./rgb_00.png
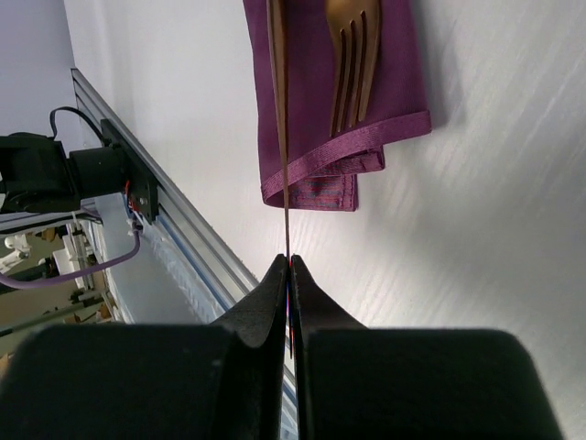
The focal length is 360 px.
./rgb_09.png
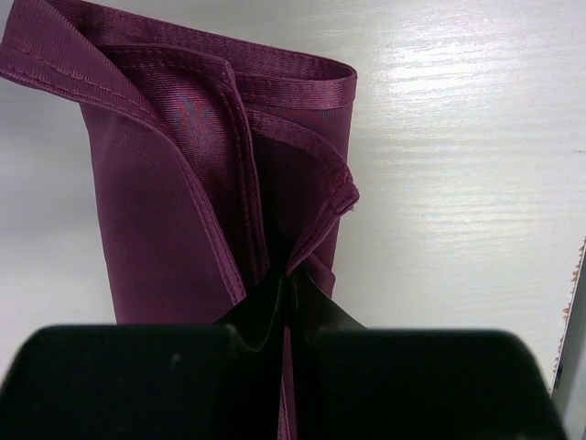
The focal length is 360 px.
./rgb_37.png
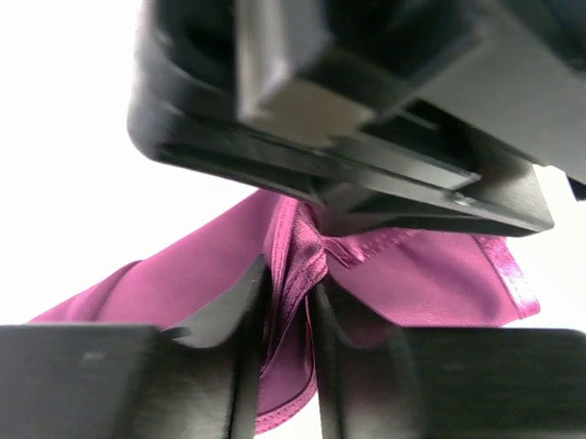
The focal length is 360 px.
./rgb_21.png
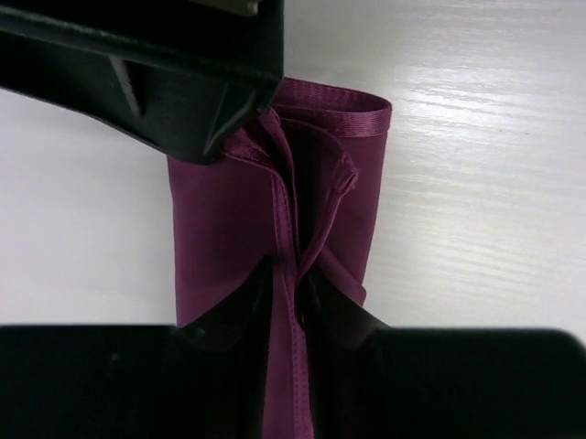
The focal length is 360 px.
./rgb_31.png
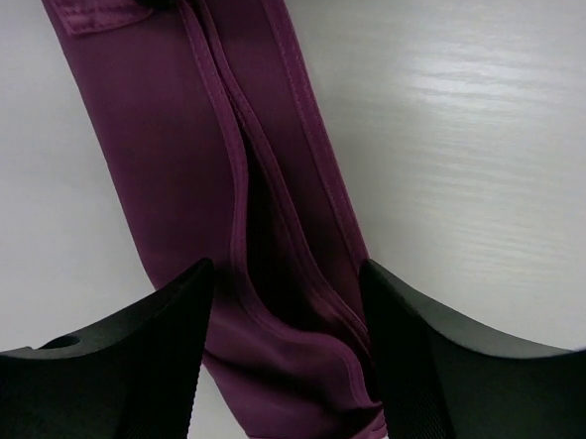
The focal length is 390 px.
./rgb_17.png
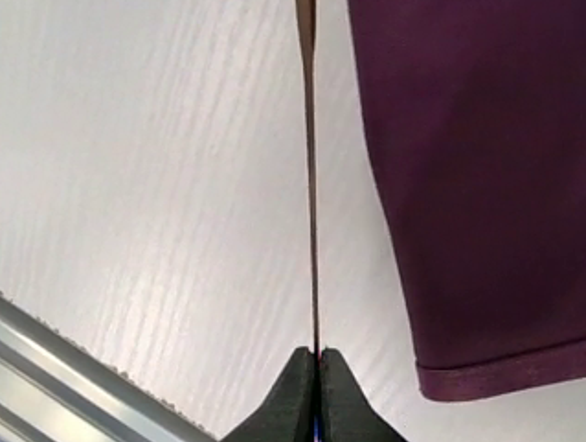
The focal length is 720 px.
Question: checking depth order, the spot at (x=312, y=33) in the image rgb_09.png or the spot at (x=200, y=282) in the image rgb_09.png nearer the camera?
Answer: The spot at (x=312, y=33) in the image rgb_09.png

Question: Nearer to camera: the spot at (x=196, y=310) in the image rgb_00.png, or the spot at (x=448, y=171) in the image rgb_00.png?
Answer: The spot at (x=448, y=171) in the image rgb_00.png

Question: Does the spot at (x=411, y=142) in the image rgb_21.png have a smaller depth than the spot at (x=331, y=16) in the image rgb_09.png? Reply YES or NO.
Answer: NO

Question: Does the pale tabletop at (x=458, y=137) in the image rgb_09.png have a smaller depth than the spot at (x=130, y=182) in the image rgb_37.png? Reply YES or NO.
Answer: YES

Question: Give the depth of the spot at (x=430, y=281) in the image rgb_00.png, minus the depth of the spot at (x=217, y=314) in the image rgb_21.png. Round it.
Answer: 7 cm

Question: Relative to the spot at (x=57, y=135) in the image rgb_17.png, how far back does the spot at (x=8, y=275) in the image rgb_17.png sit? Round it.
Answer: 3 cm

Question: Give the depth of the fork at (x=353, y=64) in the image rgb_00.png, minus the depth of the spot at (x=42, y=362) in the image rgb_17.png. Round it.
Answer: -11 cm

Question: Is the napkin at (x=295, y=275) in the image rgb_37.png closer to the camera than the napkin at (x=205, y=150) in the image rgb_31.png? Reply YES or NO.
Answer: YES

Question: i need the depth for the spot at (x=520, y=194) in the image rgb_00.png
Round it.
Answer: 12 cm

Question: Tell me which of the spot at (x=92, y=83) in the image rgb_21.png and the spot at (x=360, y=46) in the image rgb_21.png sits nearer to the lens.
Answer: The spot at (x=92, y=83) in the image rgb_21.png

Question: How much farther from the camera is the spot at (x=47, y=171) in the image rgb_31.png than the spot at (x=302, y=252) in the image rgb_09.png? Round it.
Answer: 7 cm

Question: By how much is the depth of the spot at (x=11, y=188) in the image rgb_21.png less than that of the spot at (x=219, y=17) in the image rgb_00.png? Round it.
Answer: 5 cm

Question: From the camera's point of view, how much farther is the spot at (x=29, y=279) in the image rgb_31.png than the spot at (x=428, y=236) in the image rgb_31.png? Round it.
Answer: 5 cm

